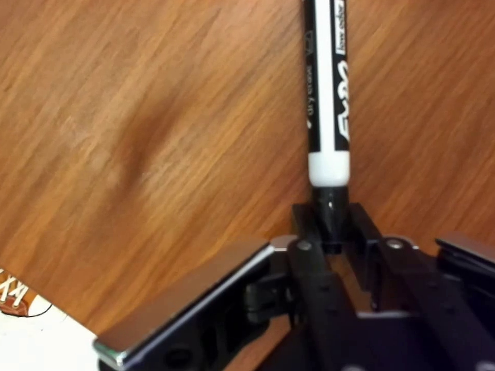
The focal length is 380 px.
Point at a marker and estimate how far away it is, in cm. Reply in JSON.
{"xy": [334, 192], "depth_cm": 15.6}
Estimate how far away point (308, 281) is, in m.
0.101
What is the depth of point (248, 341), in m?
0.116
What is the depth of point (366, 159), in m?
0.170
